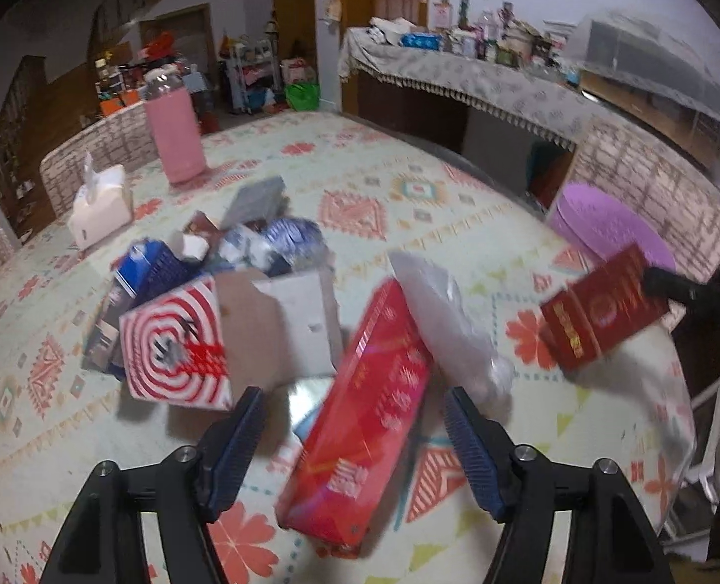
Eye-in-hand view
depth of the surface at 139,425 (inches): 6.2
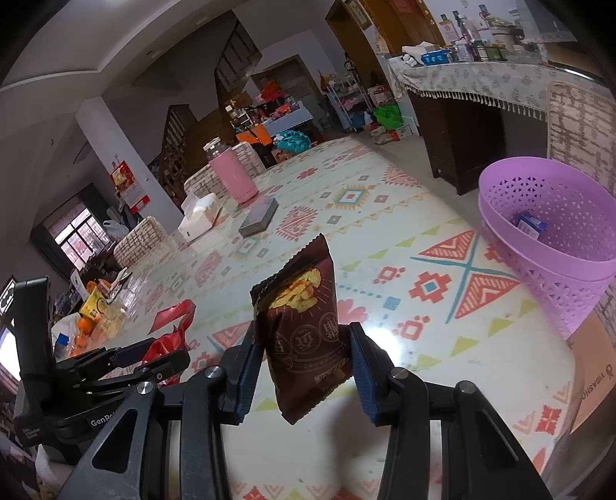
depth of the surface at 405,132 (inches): 97.0
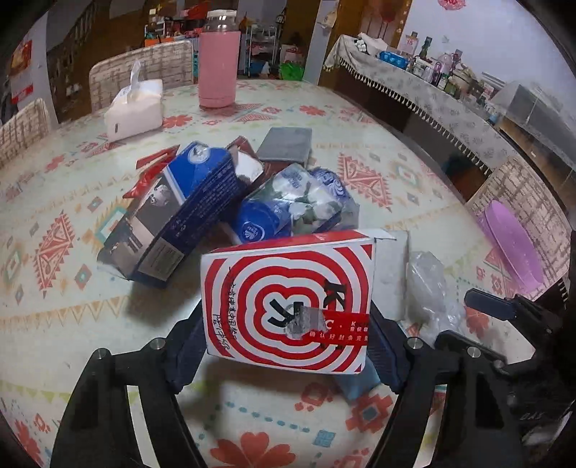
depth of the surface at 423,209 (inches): 9.6
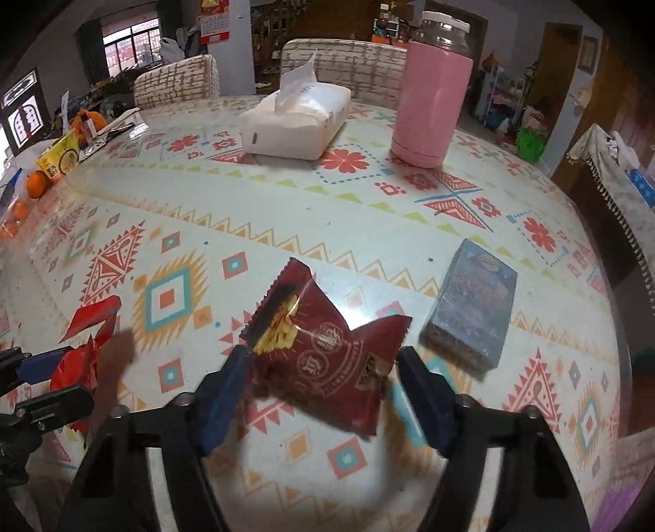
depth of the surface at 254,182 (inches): 8.9
